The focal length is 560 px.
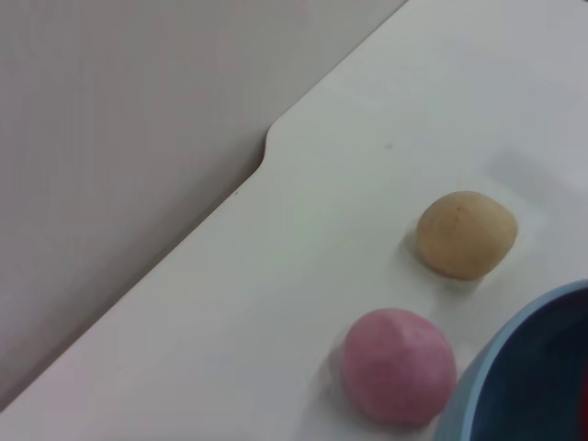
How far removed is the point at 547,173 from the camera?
45.9 cm

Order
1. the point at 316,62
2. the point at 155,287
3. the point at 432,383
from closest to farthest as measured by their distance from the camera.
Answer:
the point at 432,383, the point at 155,287, the point at 316,62

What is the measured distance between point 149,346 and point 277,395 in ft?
0.288

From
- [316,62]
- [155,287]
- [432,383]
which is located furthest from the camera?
[316,62]

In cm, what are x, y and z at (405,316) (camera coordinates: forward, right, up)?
(32.3, 6.8, -5.4)

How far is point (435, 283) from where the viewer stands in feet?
1.269

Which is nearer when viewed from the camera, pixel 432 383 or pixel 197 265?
pixel 432 383

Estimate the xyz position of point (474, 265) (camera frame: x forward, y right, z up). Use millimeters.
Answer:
(369, 122, -28)

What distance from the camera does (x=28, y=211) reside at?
1.029ft

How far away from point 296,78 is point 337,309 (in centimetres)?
22.6

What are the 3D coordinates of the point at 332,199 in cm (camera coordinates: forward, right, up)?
(43.8, 3.5, 1.8)

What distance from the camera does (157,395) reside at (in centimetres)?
33.3

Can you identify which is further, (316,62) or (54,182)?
(316,62)

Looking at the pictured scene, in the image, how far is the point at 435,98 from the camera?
524 millimetres

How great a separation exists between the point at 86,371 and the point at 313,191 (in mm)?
210

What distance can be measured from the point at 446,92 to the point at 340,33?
11.4cm

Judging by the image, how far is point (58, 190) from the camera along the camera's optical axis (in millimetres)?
325

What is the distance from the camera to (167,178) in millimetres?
406

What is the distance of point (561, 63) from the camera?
1.848ft

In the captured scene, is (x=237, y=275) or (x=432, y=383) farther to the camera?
(x=237, y=275)

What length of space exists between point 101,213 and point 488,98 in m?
0.362

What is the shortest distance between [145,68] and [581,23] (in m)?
0.507

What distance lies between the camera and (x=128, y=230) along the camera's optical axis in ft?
1.292
